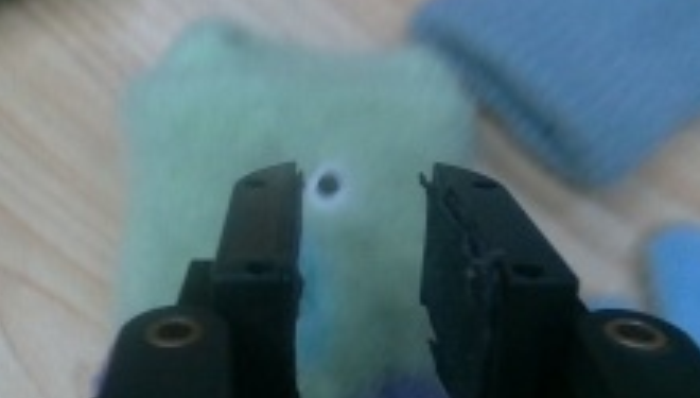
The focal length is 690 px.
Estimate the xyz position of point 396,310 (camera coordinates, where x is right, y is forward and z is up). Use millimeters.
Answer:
(7, 103, -16)

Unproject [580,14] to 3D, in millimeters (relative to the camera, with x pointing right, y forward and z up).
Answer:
(51, 159, 41)

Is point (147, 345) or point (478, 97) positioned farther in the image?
point (478, 97)

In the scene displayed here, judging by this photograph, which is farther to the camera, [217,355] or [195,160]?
[195,160]

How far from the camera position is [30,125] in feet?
0.506

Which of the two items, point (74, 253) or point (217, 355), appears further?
point (74, 253)

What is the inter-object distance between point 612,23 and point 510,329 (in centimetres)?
10.8

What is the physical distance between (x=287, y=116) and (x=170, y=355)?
0.196ft

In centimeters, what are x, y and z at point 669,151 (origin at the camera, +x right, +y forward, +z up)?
(7.3, 16.4, 1.1)

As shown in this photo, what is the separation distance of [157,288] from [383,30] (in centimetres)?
8.7

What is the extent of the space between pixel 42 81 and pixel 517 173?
0.369ft

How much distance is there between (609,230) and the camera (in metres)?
0.155

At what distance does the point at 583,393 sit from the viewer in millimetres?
70

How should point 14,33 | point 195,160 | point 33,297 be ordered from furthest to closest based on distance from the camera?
point 14,33, point 33,297, point 195,160

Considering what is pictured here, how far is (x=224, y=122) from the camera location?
0.117m

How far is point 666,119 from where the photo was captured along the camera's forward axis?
0.495 feet

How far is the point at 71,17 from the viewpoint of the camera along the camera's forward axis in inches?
6.54

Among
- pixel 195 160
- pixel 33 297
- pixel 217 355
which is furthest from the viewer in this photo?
pixel 33 297

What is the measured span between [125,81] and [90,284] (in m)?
0.050

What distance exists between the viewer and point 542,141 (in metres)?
0.151

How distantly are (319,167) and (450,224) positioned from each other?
0.031 m

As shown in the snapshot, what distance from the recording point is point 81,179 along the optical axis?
150 millimetres

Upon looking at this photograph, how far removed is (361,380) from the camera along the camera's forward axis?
100mm
